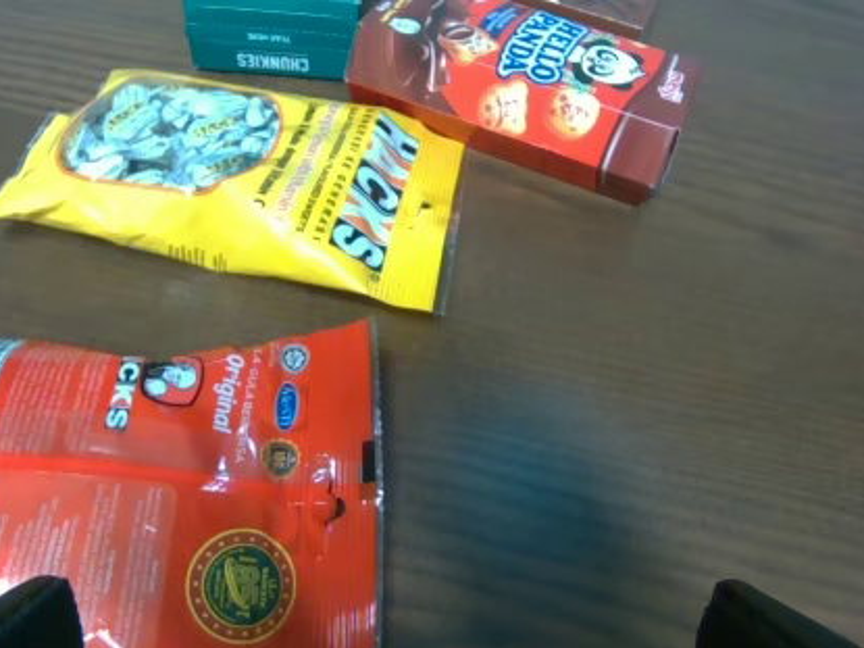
For a straight-on approach to the teal box at (x=242, y=59), shift the end effector 7 cm to the left and 7 cm up.
To be level with the teal box at (x=242, y=59), the gripper must still advance 28 cm.
